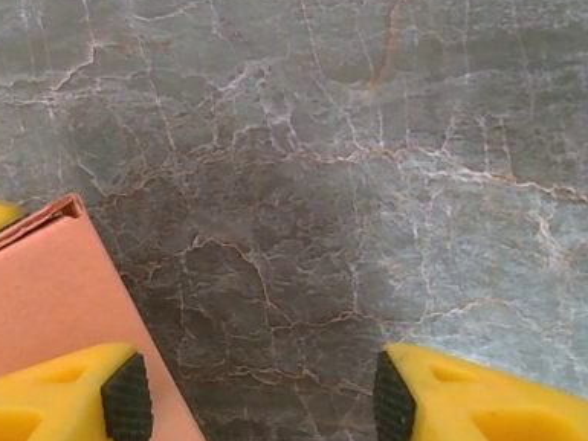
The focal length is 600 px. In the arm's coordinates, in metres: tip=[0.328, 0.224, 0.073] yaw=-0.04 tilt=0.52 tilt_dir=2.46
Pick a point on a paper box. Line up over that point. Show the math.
Paper box: pixel (35, 295)
Spot straight below the gripper: (351, 259)
Error right in the picture ≈ -0.032 m
Error up in the picture ≈ 0.012 m (measured parallel to the ground, though from here the point appears below the landing spot)
Picture right, in the arm's axes = (cos(yaw), sin(yaw)) = (cos(-0.04), sin(-0.04)) = (0.999, -0.040)
Picture up, in the arm's axes = (-sin(yaw), cos(yaw)) = (0.040, 0.999)
Move = error right × picture right + error up × picture up = -0.032 × (0.999, -0.040) + 0.012 × (0.040, 0.999) = (-0.031, 0.013) m
New position = tip + move = (0.328, 0.224) + (-0.031, 0.013) = (0.297, 0.237) m
Distance to move = √((-0.031)² + 0.013²) = 0.034 m
Lined up already (within 0.02 m)? 0.034 ≥ 0.02, so no
